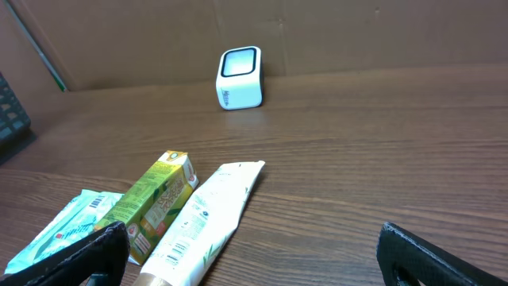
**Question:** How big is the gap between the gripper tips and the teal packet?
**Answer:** roughly 32.5 centimeters

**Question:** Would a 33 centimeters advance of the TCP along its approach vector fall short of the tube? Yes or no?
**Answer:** no

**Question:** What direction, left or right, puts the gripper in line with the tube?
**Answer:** Confirmed: left.

